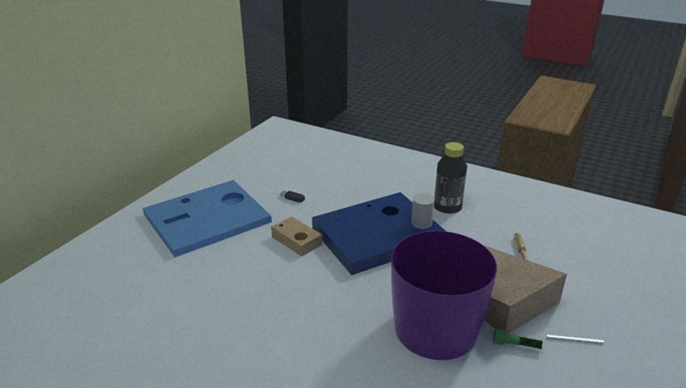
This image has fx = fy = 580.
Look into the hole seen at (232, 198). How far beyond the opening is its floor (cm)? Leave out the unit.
1.1
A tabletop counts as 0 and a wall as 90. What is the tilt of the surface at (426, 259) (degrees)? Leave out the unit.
86
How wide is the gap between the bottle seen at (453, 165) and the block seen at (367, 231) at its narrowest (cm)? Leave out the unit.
4.5
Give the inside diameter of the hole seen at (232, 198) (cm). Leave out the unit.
4.1
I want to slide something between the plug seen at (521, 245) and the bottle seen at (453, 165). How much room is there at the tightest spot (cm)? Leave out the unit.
10.9
